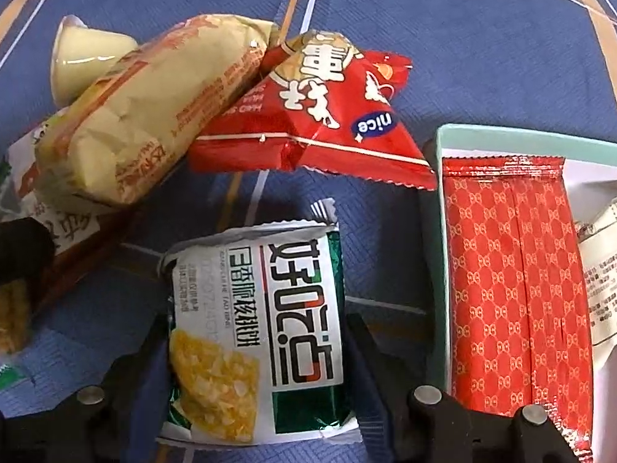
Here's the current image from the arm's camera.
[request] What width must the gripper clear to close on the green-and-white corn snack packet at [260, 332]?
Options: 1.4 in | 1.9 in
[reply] 1.9 in
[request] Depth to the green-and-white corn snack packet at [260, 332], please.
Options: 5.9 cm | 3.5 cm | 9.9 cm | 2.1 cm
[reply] 9.9 cm
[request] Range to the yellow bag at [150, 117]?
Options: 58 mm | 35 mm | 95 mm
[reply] 95 mm
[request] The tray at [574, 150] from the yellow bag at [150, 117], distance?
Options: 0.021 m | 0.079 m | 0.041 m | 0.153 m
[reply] 0.153 m
